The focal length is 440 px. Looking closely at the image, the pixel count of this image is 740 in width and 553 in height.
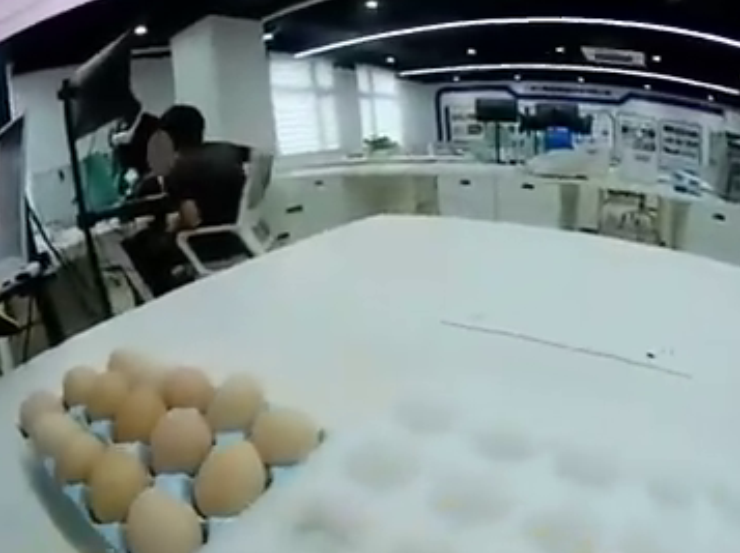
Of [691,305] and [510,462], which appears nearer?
[510,462]

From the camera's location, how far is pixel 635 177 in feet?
8.402

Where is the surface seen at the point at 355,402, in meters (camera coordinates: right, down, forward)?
(-0.011, 0.101, 0.340)

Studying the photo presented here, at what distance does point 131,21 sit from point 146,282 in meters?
3.370

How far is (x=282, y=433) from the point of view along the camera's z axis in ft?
0.772

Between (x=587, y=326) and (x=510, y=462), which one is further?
(x=587, y=326)

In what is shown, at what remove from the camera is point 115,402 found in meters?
0.273

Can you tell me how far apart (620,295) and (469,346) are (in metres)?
0.289

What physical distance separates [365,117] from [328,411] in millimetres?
6897

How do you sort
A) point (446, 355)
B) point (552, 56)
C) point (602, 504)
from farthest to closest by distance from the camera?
point (552, 56)
point (446, 355)
point (602, 504)

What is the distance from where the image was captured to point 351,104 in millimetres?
6504

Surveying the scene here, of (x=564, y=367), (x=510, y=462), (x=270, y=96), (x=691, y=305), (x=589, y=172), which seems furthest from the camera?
(x=270, y=96)

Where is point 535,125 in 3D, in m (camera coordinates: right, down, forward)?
(2.162, -2.063, 5.250)

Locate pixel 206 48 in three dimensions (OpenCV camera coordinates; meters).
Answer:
(-1.580, -2.433, 3.851)

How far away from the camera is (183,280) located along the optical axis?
1.950 meters

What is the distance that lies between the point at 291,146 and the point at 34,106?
11.179 ft

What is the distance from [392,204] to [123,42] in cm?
266.9

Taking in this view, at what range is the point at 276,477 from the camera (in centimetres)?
21.5

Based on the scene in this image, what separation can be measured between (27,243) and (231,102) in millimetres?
4125

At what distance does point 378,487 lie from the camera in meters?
0.211

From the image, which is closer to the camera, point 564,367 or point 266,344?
point 564,367

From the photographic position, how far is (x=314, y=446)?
23.7cm

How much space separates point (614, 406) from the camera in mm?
306
